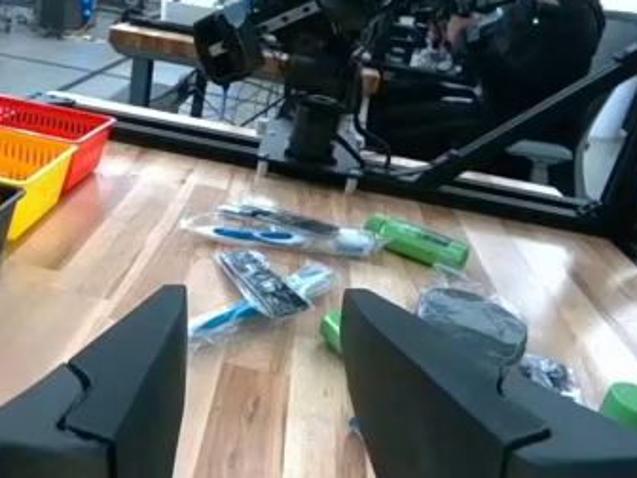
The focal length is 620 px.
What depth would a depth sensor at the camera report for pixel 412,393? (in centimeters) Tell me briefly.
It's 8.2 cm away.
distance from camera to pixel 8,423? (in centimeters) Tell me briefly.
5.8 cm, roughly.
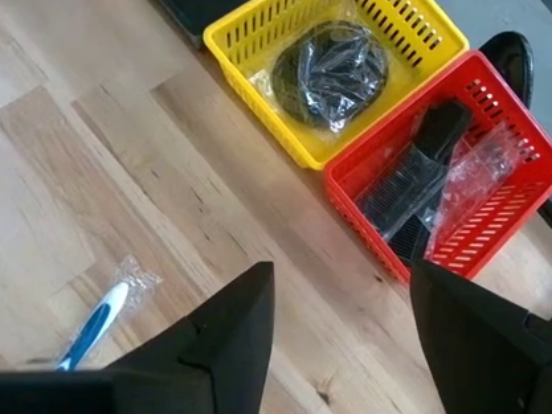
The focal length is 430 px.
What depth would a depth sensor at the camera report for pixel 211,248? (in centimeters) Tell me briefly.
It's 29.8 cm away.
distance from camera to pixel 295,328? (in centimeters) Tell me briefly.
29.8 cm, roughly.
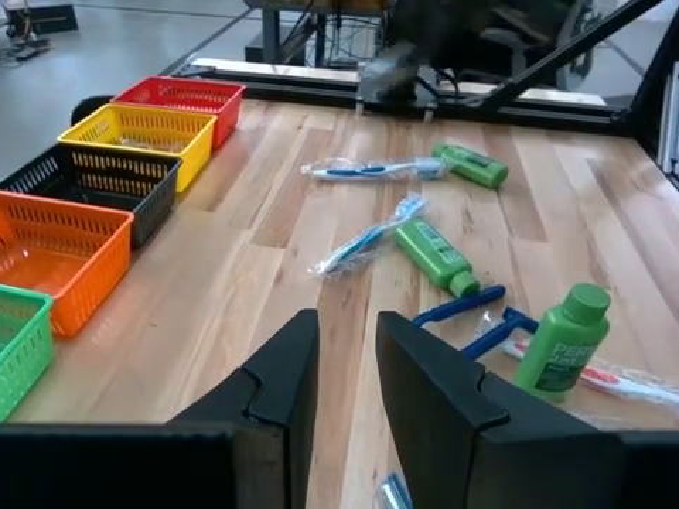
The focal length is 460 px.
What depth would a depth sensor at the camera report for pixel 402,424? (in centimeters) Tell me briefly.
It's 8.6 cm away.
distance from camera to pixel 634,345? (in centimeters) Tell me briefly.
38.9 cm, roughly.
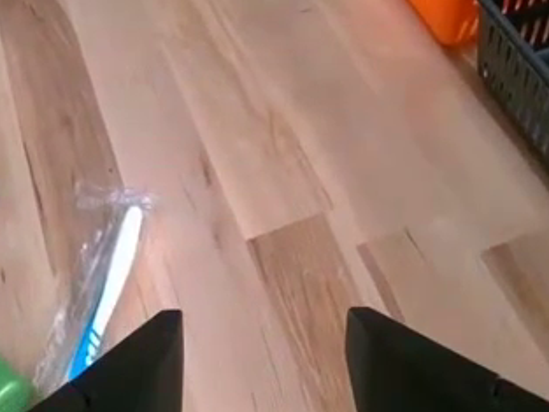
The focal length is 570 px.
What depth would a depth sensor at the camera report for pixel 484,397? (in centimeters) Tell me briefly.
It's 7.0 cm away.
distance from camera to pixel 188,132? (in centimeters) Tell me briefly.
29.1 cm, roughly.
